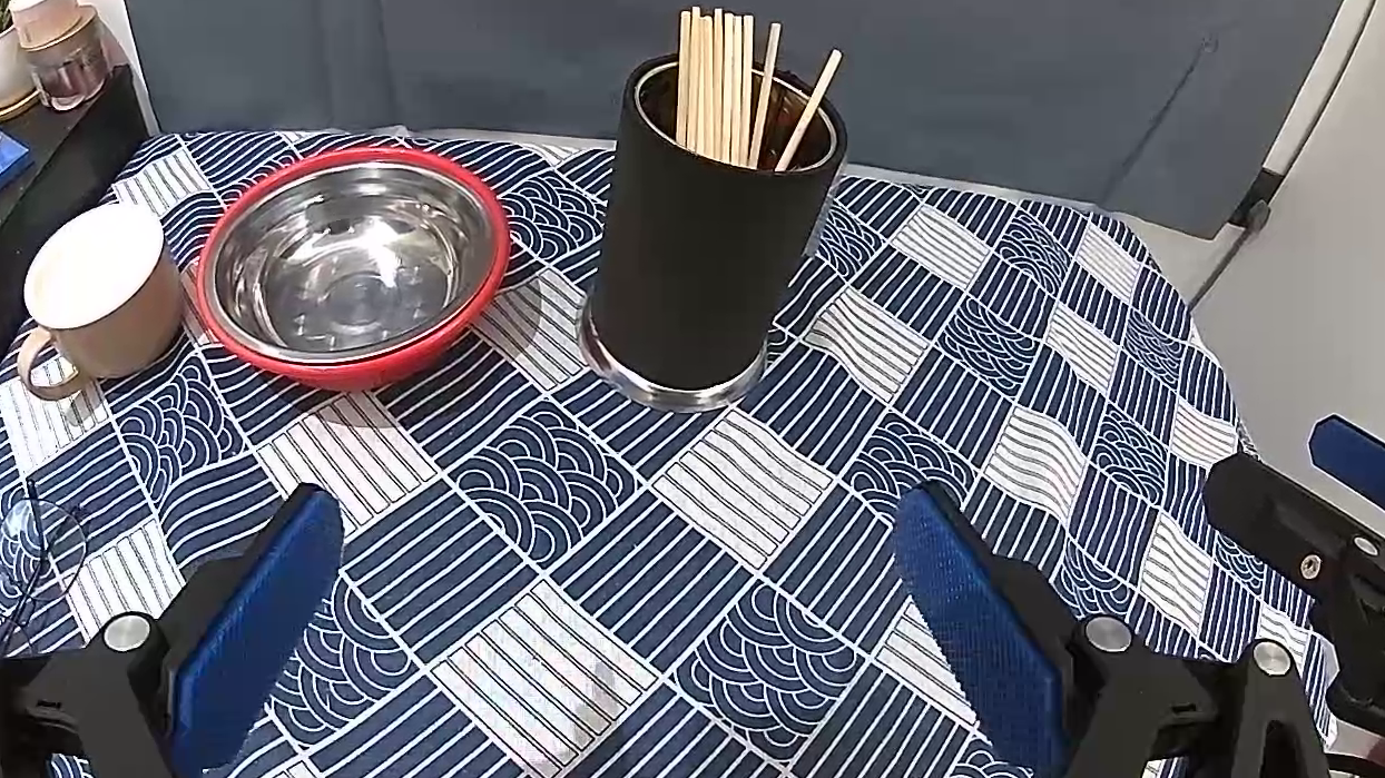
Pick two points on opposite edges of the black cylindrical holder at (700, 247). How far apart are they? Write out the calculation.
True size ≈ 9.8 cm
Edges: (605, 217), (802, 254)
Size in pixels = √((802 − 605)² + (254 − 217)²) = 200 px
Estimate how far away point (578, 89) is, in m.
0.506
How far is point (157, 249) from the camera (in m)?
0.328
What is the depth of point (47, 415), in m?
0.311
